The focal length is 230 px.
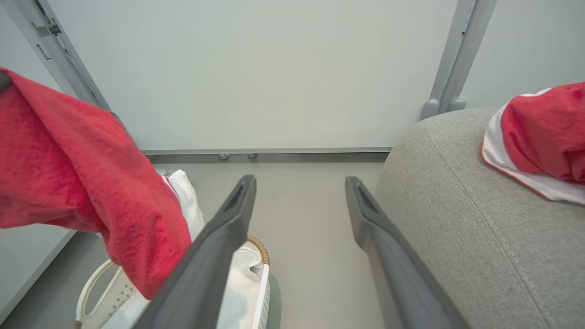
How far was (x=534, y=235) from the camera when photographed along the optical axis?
0.18 metres

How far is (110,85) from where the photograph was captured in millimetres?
641

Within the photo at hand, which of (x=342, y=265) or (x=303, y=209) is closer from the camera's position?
(x=342, y=265)

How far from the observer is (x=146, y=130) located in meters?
0.74

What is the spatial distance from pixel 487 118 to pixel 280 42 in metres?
0.44

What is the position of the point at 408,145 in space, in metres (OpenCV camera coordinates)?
(0.185, -0.027, 0.353)

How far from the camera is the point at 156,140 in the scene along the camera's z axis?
0.76 meters

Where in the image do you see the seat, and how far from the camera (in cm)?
[457,219], 23.5 cm

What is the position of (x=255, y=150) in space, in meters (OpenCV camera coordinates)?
(-0.124, -0.043, 0.759)

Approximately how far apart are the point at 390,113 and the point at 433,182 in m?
0.40

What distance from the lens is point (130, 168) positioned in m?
0.20

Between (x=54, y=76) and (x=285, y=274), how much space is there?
72.2 cm

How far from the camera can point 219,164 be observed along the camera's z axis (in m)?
0.84

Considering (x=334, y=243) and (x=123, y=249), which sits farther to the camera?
(x=334, y=243)

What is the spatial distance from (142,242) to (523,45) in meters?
0.81

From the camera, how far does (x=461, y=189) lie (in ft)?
0.81

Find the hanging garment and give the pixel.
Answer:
(91, 183)

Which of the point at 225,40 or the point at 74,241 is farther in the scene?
the point at 74,241

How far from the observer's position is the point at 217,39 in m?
0.54
